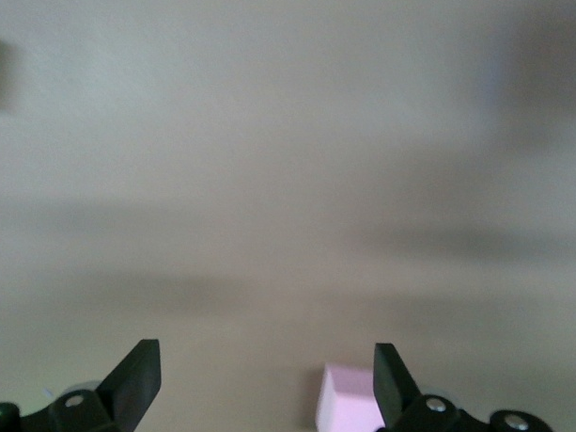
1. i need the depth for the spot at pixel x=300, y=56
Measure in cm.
That's 31.8 centimetres.
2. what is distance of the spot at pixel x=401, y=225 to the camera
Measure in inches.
It's 13.5 inches away.
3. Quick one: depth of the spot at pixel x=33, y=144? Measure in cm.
33.3 centimetres.
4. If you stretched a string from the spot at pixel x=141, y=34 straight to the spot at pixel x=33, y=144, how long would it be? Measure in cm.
Around 14.1 centimetres.
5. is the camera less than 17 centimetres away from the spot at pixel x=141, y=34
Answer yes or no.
no
